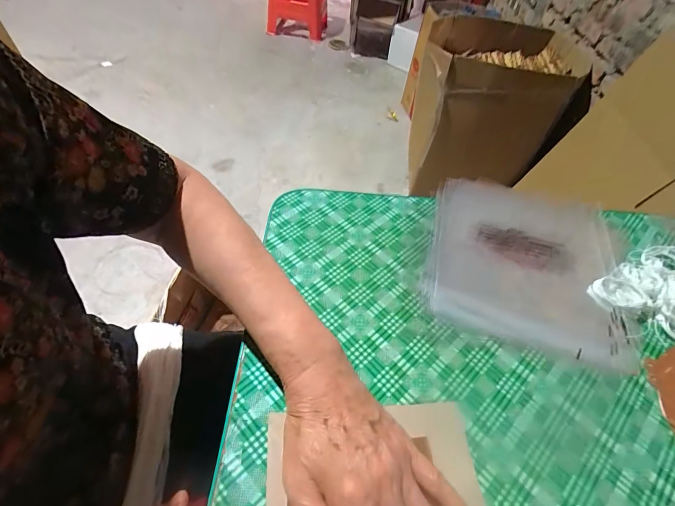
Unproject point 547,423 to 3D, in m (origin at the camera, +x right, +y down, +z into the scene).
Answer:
(0.185, 0.151, 0.308)

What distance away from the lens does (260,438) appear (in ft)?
0.93

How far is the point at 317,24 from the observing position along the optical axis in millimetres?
2281

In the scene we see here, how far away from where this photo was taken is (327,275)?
383 millimetres

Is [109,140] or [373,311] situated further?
[373,311]

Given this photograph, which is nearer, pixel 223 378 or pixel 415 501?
pixel 415 501

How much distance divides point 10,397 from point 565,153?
4.748ft

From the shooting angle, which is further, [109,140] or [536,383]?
[536,383]

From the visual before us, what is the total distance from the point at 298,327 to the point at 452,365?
159 mm

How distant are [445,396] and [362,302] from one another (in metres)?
0.12

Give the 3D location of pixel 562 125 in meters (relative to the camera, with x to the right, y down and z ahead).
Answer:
(0.833, -0.470, 1.290)

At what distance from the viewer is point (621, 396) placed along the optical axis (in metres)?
0.32

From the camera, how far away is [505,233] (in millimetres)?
432

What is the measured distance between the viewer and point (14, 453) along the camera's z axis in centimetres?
18.7

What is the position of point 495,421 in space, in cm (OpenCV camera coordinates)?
(13.9, 14.8, 30.6)

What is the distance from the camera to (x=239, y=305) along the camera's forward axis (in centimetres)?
29.1

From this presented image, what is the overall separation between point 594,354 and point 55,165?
18.66 inches

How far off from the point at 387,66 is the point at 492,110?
100.7cm

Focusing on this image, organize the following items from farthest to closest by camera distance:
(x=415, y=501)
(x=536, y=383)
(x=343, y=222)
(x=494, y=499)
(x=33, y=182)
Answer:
1. (x=343, y=222)
2. (x=536, y=383)
3. (x=494, y=499)
4. (x=415, y=501)
5. (x=33, y=182)

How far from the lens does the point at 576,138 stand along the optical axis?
44.82 inches

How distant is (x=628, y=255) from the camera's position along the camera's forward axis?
0.42 meters

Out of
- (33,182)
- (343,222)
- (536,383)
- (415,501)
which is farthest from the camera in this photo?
(343,222)

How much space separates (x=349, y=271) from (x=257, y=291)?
12.5cm
